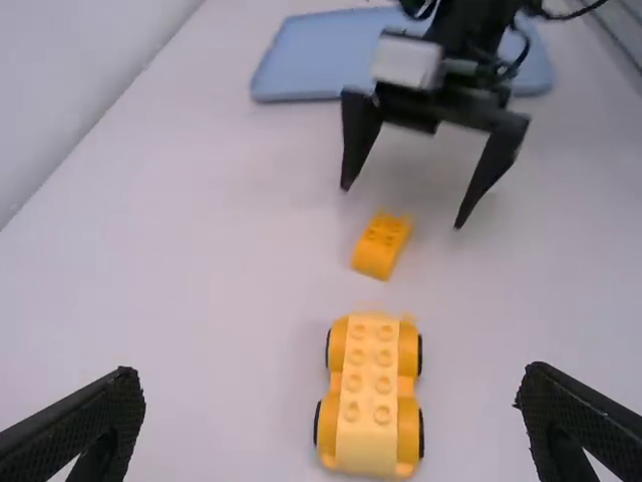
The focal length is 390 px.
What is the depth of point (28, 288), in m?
0.343
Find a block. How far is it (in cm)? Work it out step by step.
Location: (381, 244)
Edges: (362, 232), (400, 252)
Size in pixels = √((400 - 362)² + (252 - 232)²) = 43 px
Physical size ≈ 3.4 cm
Distance from the camera = focal length × physical size / size in pixels = 390 × 3.4 / 43 = 30.8 cm
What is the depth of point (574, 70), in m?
0.480
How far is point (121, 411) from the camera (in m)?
0.086
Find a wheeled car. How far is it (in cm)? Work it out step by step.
Location: (368, 397)
Edges: (324, 395), (415, 395)
Size in pixels = 415 - 324 = 91 px
Physical size ≈ 5.3 cm
Distance from the camera = focal length × physical size / size in pixels = 390 × 5.3 / 91 = 22.7 cm
